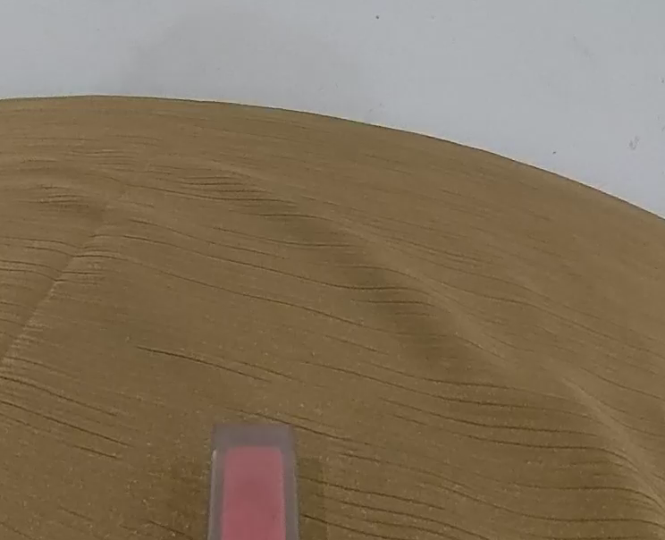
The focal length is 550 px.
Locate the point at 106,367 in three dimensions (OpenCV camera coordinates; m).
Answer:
(-0.072, 0.029, 0.163)

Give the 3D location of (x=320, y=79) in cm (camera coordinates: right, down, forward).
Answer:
(-0.5, -14.6, 39.9)

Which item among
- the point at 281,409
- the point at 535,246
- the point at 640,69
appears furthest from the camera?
the point at 640,69

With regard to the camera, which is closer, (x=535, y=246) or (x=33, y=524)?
(x=33, y=524)

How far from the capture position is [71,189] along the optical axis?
10.54 inches

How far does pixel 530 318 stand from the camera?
217 mm

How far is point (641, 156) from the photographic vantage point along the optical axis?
37.8 cm

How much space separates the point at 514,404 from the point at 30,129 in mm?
361

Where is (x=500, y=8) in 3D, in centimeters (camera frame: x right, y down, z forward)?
(12.3, -19.4, 35.0)

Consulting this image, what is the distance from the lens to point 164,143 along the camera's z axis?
325 millimetres

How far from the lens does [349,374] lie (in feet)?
0.573

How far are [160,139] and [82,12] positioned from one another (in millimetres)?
176

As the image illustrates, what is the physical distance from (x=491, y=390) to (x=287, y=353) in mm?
70

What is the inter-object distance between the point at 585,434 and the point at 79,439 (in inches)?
6.37

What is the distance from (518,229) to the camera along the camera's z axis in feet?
0.942

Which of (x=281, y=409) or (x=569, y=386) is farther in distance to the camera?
(x=569, y=386)

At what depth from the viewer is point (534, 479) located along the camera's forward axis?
14.9 cm

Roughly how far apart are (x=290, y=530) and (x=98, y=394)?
82 millimetres

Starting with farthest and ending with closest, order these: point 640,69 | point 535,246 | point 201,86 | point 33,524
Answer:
point 201,86 > point 640,69 > point 535,246 > point 33,524

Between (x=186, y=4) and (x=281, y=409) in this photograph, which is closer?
(x=281, y=409)

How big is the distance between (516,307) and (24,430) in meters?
0.190

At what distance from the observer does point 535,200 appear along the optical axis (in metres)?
0.327

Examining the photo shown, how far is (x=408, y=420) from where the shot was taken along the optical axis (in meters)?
0.161
